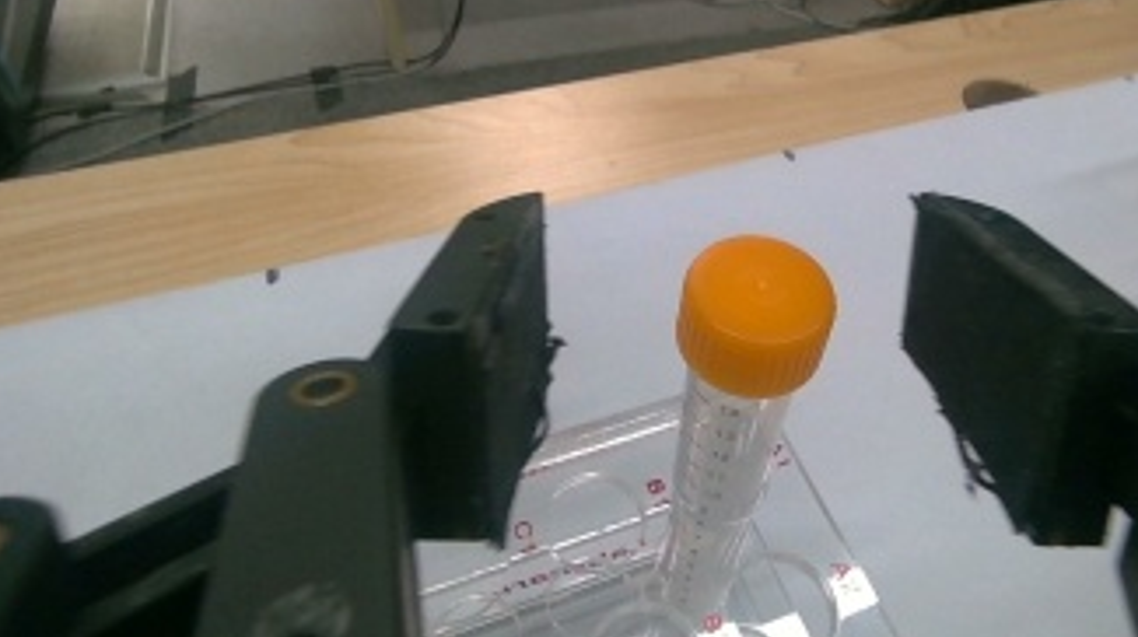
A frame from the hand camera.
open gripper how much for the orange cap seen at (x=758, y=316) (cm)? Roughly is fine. 2 cm
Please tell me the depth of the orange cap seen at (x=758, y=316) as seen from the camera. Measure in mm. 99 mm
